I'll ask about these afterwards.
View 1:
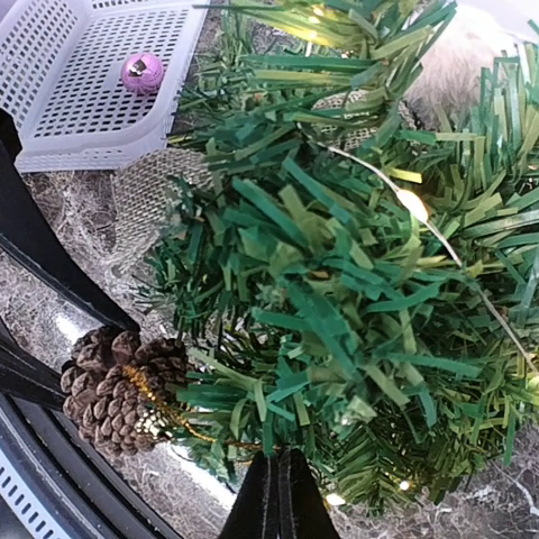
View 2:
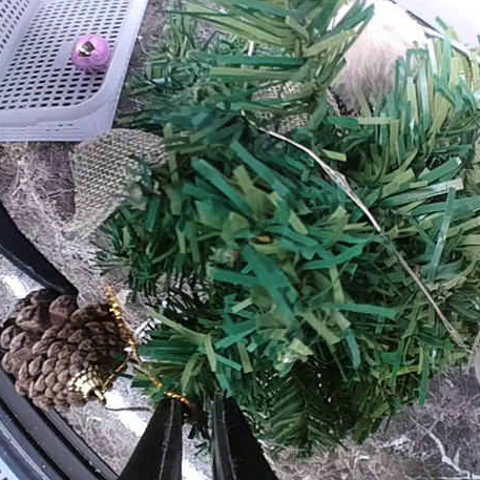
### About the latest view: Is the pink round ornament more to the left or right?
left

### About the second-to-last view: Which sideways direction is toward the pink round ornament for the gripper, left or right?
left

